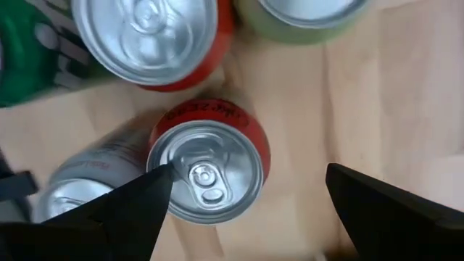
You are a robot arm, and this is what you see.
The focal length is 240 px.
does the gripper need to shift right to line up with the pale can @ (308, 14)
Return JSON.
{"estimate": true}

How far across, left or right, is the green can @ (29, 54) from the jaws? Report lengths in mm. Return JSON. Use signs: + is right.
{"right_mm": -104}

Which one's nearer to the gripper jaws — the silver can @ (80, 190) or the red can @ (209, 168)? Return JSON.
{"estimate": "red can"}

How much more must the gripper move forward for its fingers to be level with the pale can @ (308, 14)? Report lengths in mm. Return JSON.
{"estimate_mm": 9}

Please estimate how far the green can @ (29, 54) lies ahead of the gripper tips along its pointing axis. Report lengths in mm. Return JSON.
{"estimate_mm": 17}

